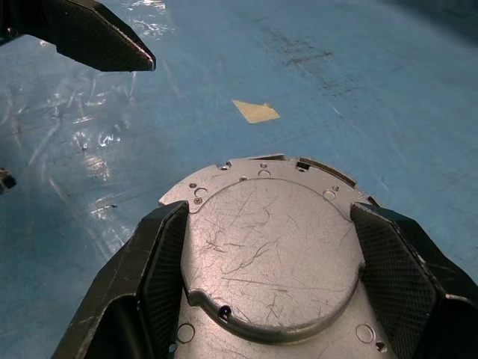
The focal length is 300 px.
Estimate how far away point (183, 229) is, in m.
0.095
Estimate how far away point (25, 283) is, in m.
0.132
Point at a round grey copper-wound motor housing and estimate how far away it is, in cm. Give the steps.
Location: (272, 261)
Edge pixels: (181, 268), (361, 254)
Size in the image = sqrt((361 - 181)^2 + (268 - 254)^2) = 181 px
Real size: about 5.5 cm
Distance from the camera = focal length * real size / size in the image = 300 * 5.5 / 181 = 9.1 cm
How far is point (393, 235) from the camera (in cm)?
7.7
